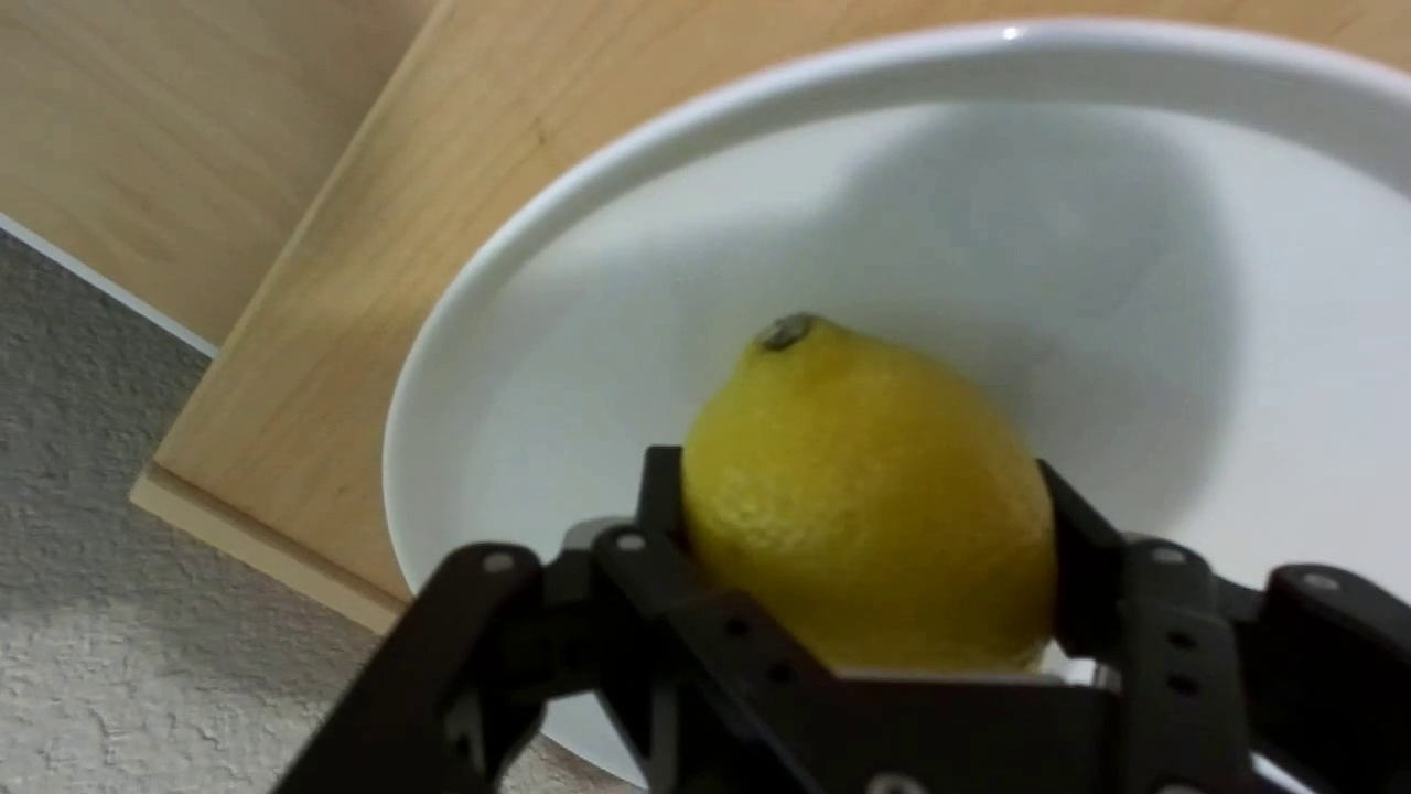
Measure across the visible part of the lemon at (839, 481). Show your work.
Real size ~ 7.0 cm
Endpoints: (715, 392), (1051, 632)
Apparent size = sqrt((1051 - 715)**2 + (632 - 392)**2) = 413 px
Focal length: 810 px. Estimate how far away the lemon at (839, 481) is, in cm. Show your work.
Distance = focal length * real size / apparent size = 810 * 7.0 / 413 = 13.7 cm
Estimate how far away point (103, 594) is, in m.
0.307
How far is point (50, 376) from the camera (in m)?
0.334
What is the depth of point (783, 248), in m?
0.151
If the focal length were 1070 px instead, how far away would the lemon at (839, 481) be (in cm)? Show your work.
Distance = focal length * real size / apparent size = 1070 * 7.0 / 413 = 18.1 cm
